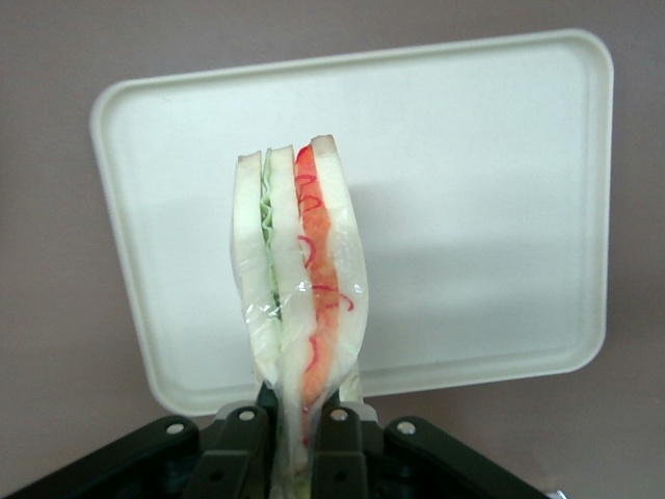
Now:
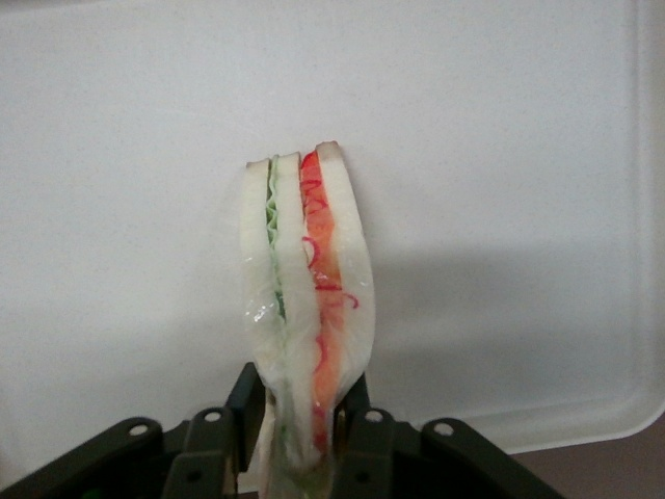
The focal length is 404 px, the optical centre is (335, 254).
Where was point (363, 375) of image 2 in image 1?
on the gripper
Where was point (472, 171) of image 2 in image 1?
[478, 196]
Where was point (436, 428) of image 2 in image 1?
on the gripper
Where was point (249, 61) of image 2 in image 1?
[338, 122]
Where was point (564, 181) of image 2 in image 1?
[538, 204]
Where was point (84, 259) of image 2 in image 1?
[222, 247]
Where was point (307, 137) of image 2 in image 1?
[372, 172]
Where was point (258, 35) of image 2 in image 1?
[344, 106]
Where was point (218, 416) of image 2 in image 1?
on the gripper
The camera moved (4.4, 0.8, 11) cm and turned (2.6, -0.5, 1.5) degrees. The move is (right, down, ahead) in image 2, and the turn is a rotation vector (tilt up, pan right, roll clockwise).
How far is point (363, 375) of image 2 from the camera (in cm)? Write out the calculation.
Match in image 1: it moves with the camera, so can't triangulate
Depth by eye ≈ 14.4 cm
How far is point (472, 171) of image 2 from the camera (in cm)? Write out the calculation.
Match in image 1: (478, 196)
Lens distortion: small
Without the rotation = (478, 196) rotated by (-2.6, 0.5, -1.5) degrees = (480, 211)
Disparity in y = 211 − 171 = 40 px
Pixels from centre = 211 − 254 = -43 px
Depth = (focal length × move down − pixels from centre × move ahead) / disparity = (404 × 0.8 − (-43) × 11) / 40 = (323.2 − (-473)) / 40 = 796.2 / 40 = 19.9 cm
